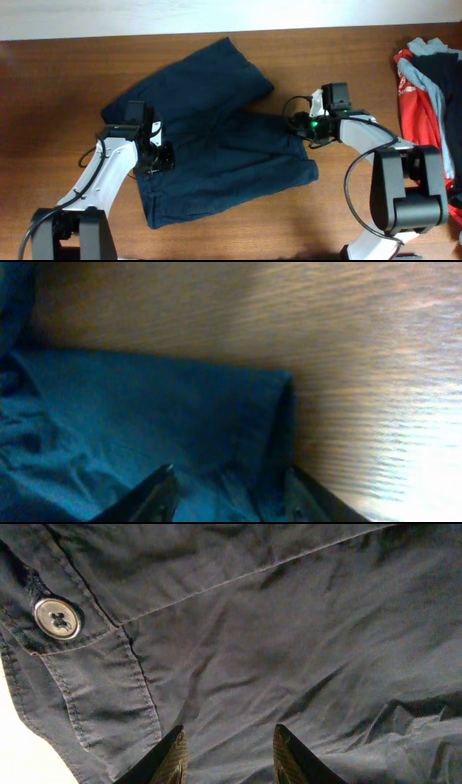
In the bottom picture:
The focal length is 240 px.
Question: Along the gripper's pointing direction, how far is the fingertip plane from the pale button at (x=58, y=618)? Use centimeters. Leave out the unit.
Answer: 3.8

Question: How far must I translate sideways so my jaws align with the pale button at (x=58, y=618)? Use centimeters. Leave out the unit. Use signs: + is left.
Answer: 8.3

